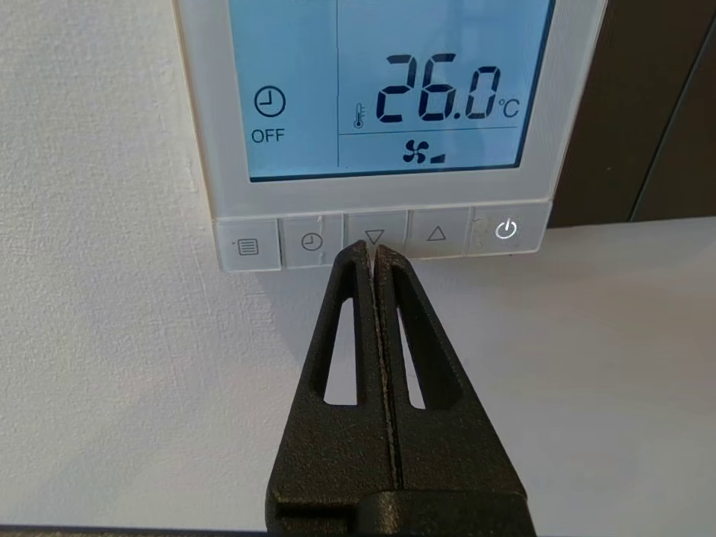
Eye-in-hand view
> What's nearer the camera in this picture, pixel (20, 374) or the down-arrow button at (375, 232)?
The down-arrow button at (375, 232).
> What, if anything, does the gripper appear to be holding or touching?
The gripper holds nothing visible, and its tips appear to be at or very near the button marked with a downward triangle.
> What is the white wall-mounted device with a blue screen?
It is a thermostat or climate control panel.
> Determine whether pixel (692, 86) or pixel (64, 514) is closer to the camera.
Pixel (692, 86).
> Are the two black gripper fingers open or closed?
The two black gripper fingers are closed together at their tips.
